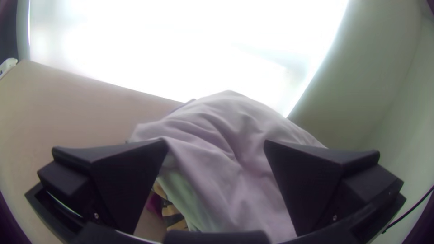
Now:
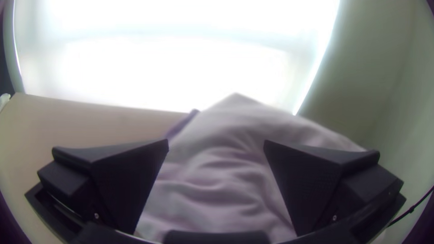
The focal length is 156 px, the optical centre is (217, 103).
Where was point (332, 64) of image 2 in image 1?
[323, 81]
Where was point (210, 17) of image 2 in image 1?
[220, 25]
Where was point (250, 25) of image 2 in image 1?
[253, 36]
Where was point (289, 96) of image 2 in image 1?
[279, 103]
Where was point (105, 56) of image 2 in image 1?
[120, 43]
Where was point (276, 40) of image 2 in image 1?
[274, 53]
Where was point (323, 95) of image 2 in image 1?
[310, 107]
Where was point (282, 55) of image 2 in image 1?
[278, 66]
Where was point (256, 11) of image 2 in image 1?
[260, 25]
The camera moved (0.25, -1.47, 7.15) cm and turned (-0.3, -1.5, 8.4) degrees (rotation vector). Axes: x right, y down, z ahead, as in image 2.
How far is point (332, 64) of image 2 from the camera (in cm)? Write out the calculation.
Same point in image 1: (323, 81)
Lens distortion: too large to triangulate
Depth by eye ≈ 44.8 cm
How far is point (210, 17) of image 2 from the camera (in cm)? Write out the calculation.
Same point in image 1: (220, 25)
Lens distortion: too large to triangulate
Depth by eye ≈ 40.9 cm
